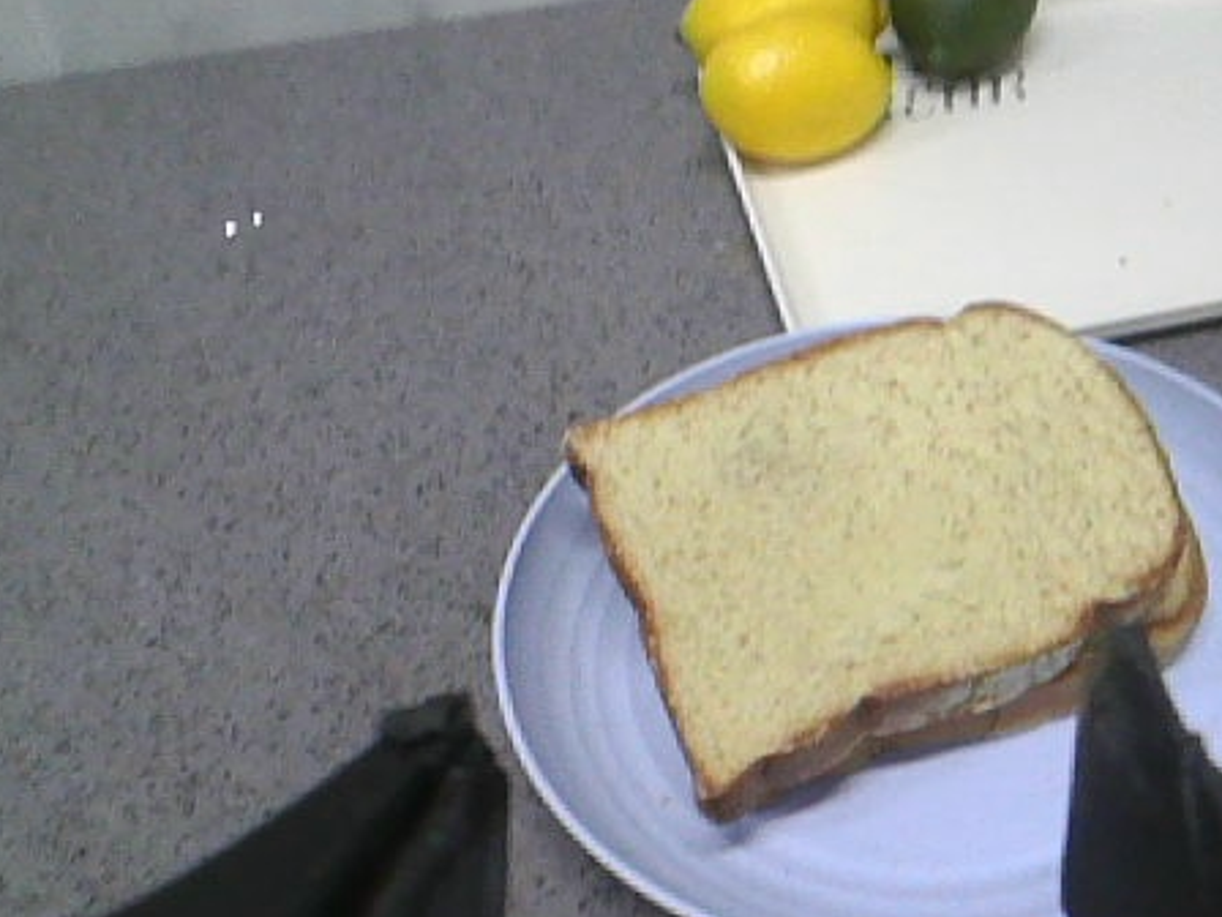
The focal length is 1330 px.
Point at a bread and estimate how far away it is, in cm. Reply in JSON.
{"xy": [874, 541], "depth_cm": 32.9}
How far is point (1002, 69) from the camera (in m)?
0.606
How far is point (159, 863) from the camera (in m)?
0.339
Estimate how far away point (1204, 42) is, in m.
0.611
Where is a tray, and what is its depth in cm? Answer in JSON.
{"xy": [1212, 132], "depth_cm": 55.3}
